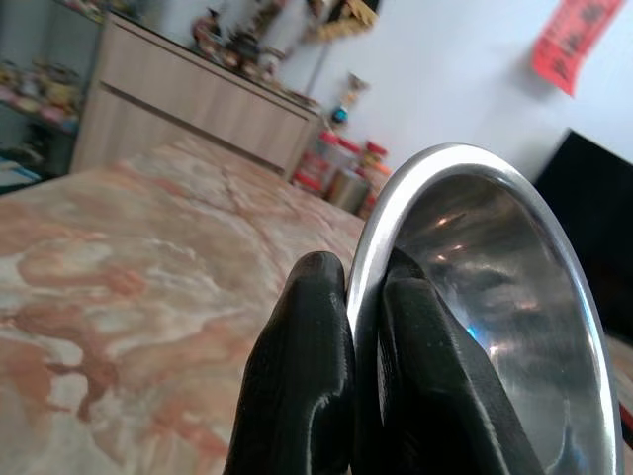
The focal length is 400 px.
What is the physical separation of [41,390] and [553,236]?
0.303m

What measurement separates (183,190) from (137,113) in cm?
58.3

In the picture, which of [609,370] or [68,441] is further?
[68,441]

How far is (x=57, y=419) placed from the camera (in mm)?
247

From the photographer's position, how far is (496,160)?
0.127m

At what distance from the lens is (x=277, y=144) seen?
3.587 feet

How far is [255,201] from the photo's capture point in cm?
76.6

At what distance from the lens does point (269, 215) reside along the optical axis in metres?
0.735

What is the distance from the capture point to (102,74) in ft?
3.479

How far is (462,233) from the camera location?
147 millimetres

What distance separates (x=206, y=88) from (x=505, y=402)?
112.5 centimetres

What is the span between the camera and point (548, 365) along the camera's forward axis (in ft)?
0.505

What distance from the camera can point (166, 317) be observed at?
37.2cm

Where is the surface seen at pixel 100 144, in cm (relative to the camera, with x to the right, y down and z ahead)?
(-62.2, -26.7, 113.5)

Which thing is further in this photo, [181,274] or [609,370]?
[181,274]

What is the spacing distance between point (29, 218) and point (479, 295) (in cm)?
43.9

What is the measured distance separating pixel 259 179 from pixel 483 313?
2.541 ft

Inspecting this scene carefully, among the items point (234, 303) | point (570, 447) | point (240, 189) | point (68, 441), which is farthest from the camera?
point (240, 189)

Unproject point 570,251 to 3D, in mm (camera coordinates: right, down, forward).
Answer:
(94, 5, 150)

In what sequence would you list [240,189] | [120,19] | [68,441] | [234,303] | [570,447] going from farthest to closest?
1. [120,19]
2. [240,189]
3. [234,303]
4. [68,441]
5. [570,447]

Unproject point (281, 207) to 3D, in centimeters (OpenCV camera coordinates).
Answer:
(-7.6, -6.3, 80.6)

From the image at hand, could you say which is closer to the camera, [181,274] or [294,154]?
[181,274]

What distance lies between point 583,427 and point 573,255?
0.061 metres
